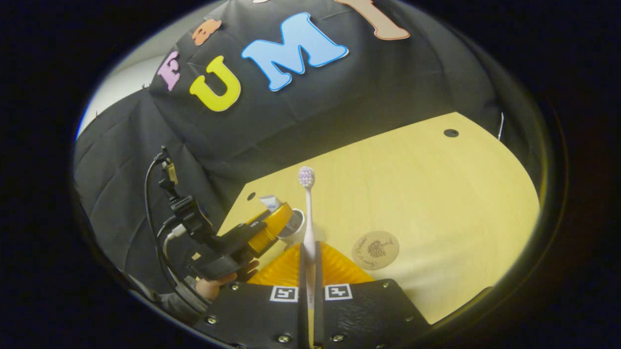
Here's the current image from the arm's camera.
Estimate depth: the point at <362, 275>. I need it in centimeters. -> 7.6 cm
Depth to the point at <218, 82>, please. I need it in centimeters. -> 55.1 cm
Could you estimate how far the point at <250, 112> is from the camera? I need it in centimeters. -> 64.9 cm
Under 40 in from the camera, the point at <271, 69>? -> yes
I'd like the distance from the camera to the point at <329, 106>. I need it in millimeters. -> 547 mm
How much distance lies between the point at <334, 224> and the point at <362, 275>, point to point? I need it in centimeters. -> 28.5 cm
